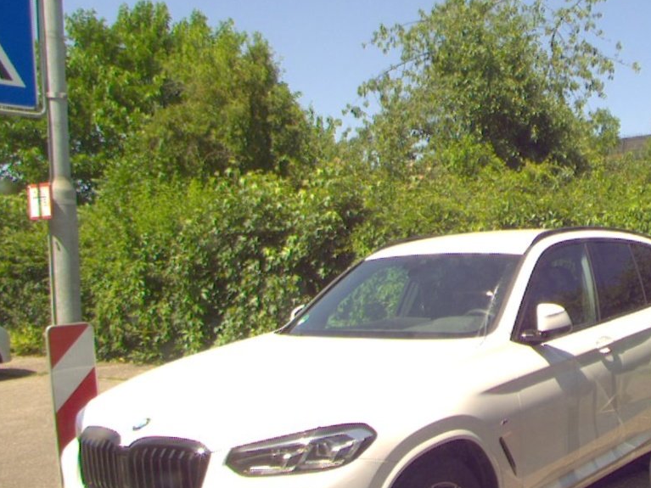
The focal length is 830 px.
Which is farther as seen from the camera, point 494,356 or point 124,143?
point 124,143

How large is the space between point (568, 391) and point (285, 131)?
14361 millimetres

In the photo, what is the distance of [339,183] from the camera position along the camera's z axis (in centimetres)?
1120

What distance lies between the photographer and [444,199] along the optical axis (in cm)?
1101

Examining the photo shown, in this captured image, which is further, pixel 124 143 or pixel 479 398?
pixel 124 143

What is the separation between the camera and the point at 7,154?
28164 millimetres

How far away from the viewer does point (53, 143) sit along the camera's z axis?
90.5 feet

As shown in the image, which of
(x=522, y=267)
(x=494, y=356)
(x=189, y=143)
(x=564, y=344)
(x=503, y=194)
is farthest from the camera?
(x=189, y=143)

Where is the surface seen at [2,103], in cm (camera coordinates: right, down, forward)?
(-175, -74, 531)

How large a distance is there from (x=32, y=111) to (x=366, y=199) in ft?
19.7

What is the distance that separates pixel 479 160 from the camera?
13.6 m

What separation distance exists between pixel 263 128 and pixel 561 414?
14.7 meters

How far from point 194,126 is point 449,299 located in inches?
494

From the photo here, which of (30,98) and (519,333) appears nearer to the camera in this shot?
(519,333)

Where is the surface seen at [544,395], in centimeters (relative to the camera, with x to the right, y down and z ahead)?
(109, 72, 400)

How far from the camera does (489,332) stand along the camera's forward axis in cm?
384

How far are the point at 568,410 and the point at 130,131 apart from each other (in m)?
23.8

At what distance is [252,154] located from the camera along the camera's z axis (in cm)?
1747

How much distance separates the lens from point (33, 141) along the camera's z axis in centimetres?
2734

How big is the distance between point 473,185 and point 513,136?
11.1 ft

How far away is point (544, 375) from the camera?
13.1 feet

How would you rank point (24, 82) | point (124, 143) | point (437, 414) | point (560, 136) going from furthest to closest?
point (124, 143) → point (560, 136) → point (24, 82) → point (437, 414)

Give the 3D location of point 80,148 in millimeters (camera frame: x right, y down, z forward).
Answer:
(-7265, -2776, 28580)
